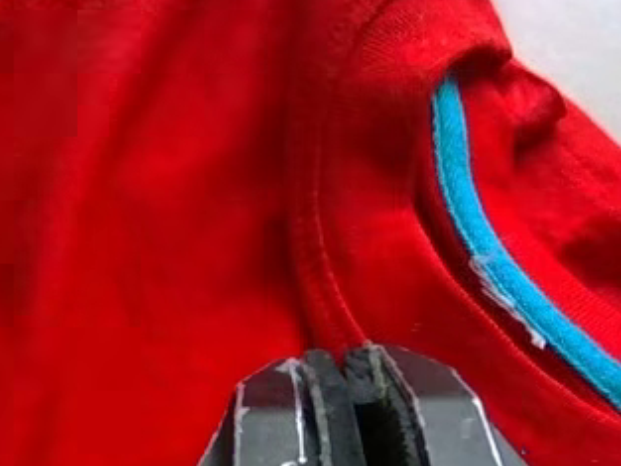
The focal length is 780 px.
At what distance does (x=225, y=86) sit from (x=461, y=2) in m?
0.050

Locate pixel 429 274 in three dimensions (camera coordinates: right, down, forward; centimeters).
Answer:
(1.9, 0.7, 12.8)

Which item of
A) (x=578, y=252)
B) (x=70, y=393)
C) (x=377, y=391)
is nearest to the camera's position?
(x=377, y=391)

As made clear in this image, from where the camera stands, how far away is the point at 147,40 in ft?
0.495

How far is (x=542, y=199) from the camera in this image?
6.08 inches

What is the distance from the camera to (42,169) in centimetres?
13.4

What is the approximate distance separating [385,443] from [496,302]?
0.205 feet

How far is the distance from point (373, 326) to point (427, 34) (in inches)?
2.22

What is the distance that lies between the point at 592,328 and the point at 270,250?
0.058m

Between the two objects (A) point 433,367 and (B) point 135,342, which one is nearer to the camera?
(A) point 433,367

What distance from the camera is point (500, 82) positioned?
16.6cm

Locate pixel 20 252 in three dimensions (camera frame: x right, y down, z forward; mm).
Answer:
(-48, 3, 127)

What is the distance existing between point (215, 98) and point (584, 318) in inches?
3.14

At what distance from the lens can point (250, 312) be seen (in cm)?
13.2

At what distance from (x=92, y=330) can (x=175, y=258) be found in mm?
19

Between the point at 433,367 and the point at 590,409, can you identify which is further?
the point at 590,409

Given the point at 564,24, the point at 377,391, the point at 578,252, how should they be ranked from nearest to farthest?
the point at 377,391 → the point at 578,252 → the point at 564,24

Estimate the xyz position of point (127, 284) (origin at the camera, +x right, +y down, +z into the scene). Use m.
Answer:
(-0.031, 0.009, 0.129)

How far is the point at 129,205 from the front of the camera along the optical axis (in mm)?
135

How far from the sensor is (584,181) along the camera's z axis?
15.8cm

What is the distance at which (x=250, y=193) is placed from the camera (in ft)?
0.473

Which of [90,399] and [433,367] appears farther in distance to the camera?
[90,399]

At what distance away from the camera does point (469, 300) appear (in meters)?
0.126
